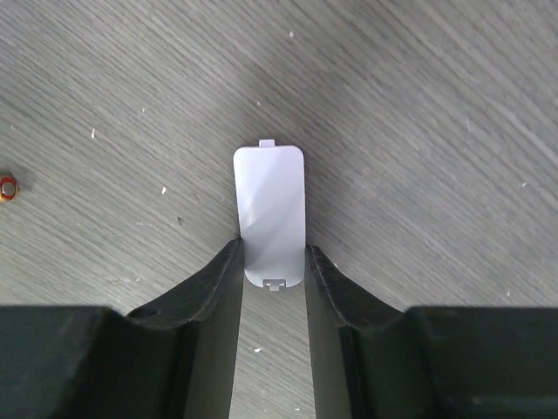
**What's the depth to the surface at (139,39) in mm? No need to be exact.**
118 mm.

**What distance separates the surface at (377,381) from the camera in mm? No need to be exact.**
Somewhere near 47 mm.

**How far does the camera sit from the surface at (298,24) in mm? No need to be exact.**
114 mm from the camera.

**From the camera, how far is the surface at (385,131) in mm? No need to be exact.**
The camera is 127 mm from the surface at (385,131).

**What's the camera's distance to the surface at (378,293) in mm? No need to be exact.**
Maybe 157 mm.

**From this vantage point, how far off is the surface at (482,248) in mm? No need to be exact.**
It's 144 mm away.

**The surface at (277,161): more than 300 mm from the lens or not? Return a boolean.**
False

